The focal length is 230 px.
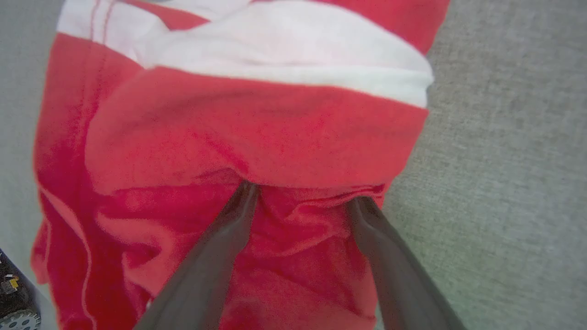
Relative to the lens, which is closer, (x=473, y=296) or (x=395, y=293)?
(x=395, y=293)

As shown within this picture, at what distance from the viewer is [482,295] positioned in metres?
0.082

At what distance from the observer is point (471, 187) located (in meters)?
0.082

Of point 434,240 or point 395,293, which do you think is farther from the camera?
point 434,240

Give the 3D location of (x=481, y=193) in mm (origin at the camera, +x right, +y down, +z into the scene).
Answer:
(69, 11, 81)

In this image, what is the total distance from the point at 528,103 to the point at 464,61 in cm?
2.6

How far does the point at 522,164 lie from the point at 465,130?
22 millimetres

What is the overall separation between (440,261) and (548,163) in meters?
0.051

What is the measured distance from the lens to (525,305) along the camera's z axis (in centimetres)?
7.8

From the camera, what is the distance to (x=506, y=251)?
0.079m

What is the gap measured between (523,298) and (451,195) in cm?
4.5

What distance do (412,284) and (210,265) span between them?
57 millimetres

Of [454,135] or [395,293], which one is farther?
[454,135]

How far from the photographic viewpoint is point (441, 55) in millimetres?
84

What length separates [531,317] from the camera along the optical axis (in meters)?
0.077

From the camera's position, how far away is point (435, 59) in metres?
0.084

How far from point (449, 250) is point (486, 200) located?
23 mm

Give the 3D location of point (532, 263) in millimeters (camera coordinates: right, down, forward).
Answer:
(86, 36, 77)

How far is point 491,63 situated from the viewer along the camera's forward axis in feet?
0.259

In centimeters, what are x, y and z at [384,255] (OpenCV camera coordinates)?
(2.8, 2.8, 7.0)

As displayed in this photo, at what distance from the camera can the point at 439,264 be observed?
87mm
